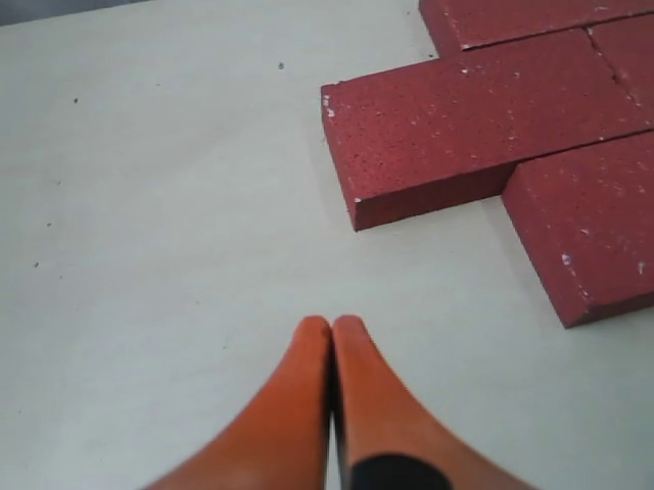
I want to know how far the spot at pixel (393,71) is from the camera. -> The camera is 0.43 meters from the spot at pixel (393,71).
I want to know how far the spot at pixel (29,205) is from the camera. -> The camera is 0.45 meters from the spot at pixel (29,205).
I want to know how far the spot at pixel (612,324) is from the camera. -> The camera is 0.37 meters from the spot at pixel (612,324).
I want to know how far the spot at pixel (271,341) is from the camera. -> The camera is 0.38 meters from the spot at pixel (271,341).
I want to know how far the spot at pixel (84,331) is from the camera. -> The camera is 0.39 meters from the spot at pixel (84,331).
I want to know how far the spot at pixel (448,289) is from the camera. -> The camera is 0.39 meters from the spot at pixel (448,289).
